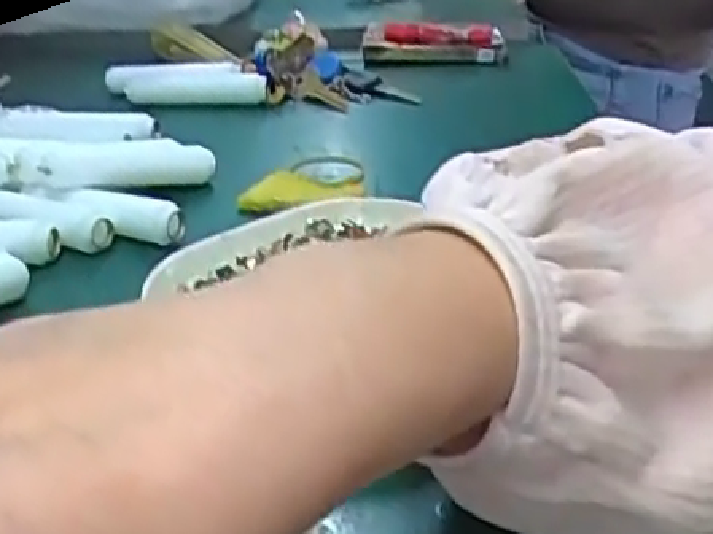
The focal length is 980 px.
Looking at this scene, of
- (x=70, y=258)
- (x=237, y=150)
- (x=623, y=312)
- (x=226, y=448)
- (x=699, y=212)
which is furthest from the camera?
(x=237, y=150)

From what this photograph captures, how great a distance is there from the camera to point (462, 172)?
0.26 meters

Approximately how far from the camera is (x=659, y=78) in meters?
1.17

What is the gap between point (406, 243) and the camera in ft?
0.74

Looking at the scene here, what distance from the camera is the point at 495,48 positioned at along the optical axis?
70.7 centimetres

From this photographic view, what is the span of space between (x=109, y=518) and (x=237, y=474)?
0.077ft

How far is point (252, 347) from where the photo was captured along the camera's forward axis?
0.18 meters

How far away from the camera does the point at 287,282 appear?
20.0cm

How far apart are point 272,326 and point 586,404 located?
7.4 centimetres

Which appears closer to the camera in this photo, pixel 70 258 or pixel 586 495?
pixel 586 495

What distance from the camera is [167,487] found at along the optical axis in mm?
173

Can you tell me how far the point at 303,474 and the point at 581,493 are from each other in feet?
0.25

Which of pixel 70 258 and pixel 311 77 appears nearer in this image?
pixel 70 258

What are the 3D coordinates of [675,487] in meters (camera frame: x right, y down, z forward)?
(0.073, 0.050, 0.220)

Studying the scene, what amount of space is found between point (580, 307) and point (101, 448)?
0.348ft

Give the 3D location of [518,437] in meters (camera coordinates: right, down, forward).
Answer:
(0.036, 0.038, 0.218)

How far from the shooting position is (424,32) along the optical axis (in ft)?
2.28

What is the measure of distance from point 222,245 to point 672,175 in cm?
21.8

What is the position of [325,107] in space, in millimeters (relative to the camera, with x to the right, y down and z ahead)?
(-20, -103, 628)

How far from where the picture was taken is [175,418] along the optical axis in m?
0.17

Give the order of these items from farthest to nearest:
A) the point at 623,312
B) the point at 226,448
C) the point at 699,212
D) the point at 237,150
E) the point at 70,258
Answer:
1. the point at 237,150
2. the point at 70,258
3. the point at 699,212
4. the point at 623,312
5. the point at 226,448

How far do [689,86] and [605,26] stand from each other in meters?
0.13

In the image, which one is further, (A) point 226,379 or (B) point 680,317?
(B) point 680,317
